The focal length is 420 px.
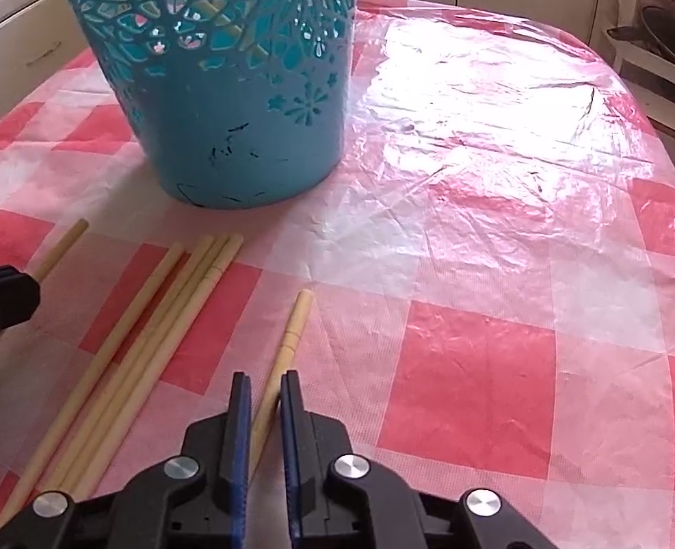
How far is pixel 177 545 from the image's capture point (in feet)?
0.200

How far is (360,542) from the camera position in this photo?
0.217ft

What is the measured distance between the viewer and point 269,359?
0.446 feet

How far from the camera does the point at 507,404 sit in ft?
0.409

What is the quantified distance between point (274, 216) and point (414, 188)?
0.065 metres

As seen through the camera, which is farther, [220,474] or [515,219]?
[515,219]

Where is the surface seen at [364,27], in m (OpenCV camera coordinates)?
(0.029, -0.202, 0.306)

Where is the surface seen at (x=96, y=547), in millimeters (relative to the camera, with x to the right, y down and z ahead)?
(-42, 50, 55)

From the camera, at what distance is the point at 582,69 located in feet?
0.889

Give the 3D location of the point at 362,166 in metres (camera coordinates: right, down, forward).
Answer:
(0.013, -0.052, 0.198)

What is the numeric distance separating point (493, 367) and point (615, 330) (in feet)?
0.194

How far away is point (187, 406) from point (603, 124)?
0.933 feet

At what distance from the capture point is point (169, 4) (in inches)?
3.96

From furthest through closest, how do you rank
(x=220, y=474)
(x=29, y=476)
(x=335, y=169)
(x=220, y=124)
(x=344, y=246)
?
(x=335, y=169)
(x=344, y=246)
(x=220, y=124)
(x=29, y=476)
(x=220, y=474)

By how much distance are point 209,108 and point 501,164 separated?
14.3cm

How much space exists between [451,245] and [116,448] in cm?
14.4

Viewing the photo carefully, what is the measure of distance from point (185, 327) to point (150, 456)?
48 millimetres

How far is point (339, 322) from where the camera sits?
0.145 metres

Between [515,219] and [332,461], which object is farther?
[515,219]

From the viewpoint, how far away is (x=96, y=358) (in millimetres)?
132

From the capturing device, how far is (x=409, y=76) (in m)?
0.254

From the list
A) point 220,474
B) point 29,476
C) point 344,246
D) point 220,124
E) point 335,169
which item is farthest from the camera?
point 335,169

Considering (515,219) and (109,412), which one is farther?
(515,219)
